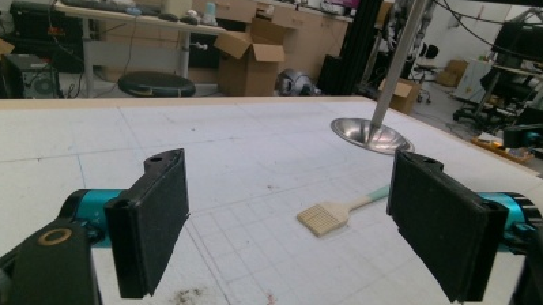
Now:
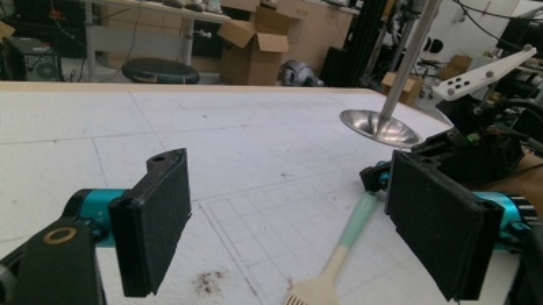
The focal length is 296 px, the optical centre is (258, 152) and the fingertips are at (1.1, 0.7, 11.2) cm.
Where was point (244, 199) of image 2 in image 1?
[227, 213]
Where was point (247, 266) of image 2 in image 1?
[226, 282]
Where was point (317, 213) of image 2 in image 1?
[302, 225]
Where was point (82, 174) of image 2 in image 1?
[64, 193]
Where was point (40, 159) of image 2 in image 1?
[22, 178]
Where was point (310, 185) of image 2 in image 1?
[297, 197]
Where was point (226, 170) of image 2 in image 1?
[211, 184]
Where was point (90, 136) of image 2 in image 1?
[75, 153]
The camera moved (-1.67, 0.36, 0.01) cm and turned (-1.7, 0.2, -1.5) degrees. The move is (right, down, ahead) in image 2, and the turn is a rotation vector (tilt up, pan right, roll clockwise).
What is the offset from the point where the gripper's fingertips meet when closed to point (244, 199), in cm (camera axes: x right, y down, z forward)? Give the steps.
Match in image 1: (227, 213)
Lens distortion: small
Corrected for the turn = (227, 213) rotated by (1.7, -0.2, 1.5) degrees = (225, 203)
Parallax in x = 225 - 244 = -19 px
Pixels from centre = 225 - 258 = -33 px
Depth = (focal length · move right - pixels from centre · move ahead) / parallax = (296 · (-1.67) - (-33) · 0.01) / (-19) = (-494.32 - (-0.33)) / (-19) = -493.99 / (-19) = 26.0 cm
Right of the camera = (x - centre x) · depth / focal length = (244 - 258) · 26.0 / 296 = -1.2 cm
Down from the camera = (y - centre y) · depth / focal length = (199 - 152) · 26.0 / 296 = 4.1 cm
Offset = (right, down, depth) - fingertips = (-1.2, 4.1, 26.0) - (1.1, 0.7, 11.2) = (-2.3, 3.4, 14.8) cm
Between the fingers? no
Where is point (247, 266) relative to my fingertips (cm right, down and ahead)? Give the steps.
Match in image 1: (226, 282)
Lens distortion: small
Corrected for the turn = (226, 282) rotated by (1.7, -0.2, 1.5) degrees = (222, 271)
Parallax in x = 222 - 247 = -25 px
Pixels from centre = 222 - 258 = -36 px
Depth = (focal length · move right - pixels from centre · move ahead) / parallax = (296 · (-1.67) - (-36) · 0.01) / (-25) = (-494.32 - (-0.36)) / (-25) = -493.96 / (-25) = 19.8 cm
Right of the camera = (x - centre x) · depth / focal length = (247 - 258) · 19.8 / 296 = -0.7 cm
Down from the camera = (y - centre y) · depth / focal length = (266 - 152) · 19.8 / 296 = 7.6 cm
Offset = (right, down, depth) - fingertips = (-0.7, 7.6, 19.8) - (1.1, 0.7, 11.2) = (-1.8, 6.9, 8.6) cm
Between the fingers? no
